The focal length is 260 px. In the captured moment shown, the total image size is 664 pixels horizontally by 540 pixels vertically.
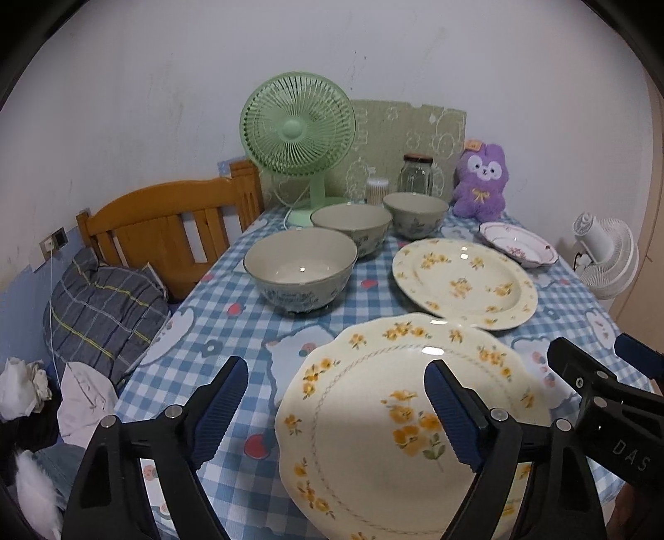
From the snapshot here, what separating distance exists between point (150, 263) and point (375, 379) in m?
0.962

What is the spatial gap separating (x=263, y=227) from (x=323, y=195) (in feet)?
0.500

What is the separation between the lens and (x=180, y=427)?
0.199ft

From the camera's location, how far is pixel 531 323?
25.5 centimetres

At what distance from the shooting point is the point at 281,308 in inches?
12.22

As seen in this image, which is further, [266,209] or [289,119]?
[266,209]

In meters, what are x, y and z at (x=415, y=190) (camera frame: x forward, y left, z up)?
(0.536, -0.186, 0.232)

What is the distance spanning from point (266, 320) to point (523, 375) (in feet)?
0.916

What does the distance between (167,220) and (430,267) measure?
796mm

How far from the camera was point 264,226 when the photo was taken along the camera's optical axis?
537 mm

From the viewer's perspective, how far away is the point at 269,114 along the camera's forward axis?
1.171 feet

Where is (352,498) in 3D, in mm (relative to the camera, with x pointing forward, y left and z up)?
(127, -11, -137)

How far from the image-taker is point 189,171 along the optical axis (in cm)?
62.0

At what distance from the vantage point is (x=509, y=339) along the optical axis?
24.1 centimetres

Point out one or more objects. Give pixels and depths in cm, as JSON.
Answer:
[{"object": "wooden chair", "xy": [166, 224], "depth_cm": 70.0}, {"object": "checked table", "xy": [233, 332], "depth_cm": 27.9}, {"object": "round yellow-flowered plate", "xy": [465, 283], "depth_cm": 32.8}, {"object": "purple plush toy", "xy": [482, 183], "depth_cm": 49.4}, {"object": "green fan", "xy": [297, 125], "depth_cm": 36.2}, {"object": "small red-patterned plate", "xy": [519, 247], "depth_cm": 41.9}]

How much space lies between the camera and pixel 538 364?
20.7 cm

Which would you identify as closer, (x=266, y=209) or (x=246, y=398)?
(x=246, y=398)

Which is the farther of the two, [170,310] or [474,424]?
[170,310]
